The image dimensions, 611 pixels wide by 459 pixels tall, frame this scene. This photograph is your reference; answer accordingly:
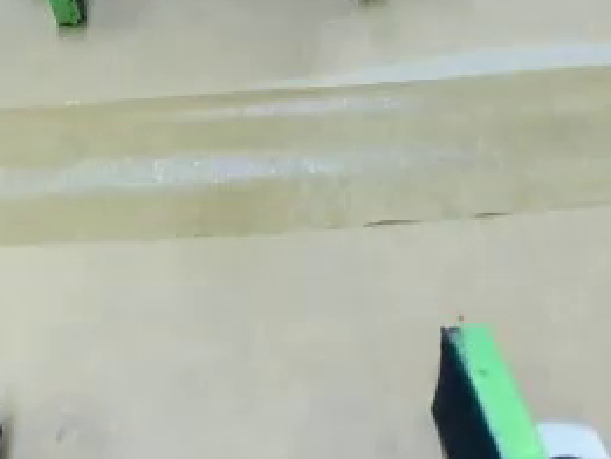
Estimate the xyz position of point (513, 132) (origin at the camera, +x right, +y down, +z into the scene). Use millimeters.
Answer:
(54, -24, 216)

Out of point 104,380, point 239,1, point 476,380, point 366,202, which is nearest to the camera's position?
point 476,380

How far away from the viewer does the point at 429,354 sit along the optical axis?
0.159 metres

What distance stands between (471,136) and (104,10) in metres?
0.119

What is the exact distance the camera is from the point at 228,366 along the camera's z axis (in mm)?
157

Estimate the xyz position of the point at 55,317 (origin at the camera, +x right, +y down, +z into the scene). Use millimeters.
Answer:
(-49, 18, 163)

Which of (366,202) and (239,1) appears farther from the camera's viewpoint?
(239,1)

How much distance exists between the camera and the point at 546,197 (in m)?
0.189

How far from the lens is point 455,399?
135 mm

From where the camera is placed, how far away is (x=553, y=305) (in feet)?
0.545

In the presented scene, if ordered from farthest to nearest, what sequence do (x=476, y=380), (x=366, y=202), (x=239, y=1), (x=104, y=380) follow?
(x=239, y=1)
(x=366, y=202)
(x=104, y=380)
(x=476, y=380)

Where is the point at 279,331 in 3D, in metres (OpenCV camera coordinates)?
(-0.005, 0.020, 0.162)

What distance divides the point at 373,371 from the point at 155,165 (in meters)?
0.083

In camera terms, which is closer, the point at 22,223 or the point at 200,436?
the point at 200,436

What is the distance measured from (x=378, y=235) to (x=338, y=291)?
1.7cm

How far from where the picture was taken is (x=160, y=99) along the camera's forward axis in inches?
8.80

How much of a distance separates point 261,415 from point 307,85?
0.106 metres

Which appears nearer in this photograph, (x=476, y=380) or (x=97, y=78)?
(x=476, y=380)

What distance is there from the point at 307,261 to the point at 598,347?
6.1 cm

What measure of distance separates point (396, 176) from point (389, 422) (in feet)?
0.243

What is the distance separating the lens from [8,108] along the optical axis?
21.2cm

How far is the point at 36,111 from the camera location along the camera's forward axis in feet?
0.701

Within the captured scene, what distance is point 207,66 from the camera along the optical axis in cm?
23.3
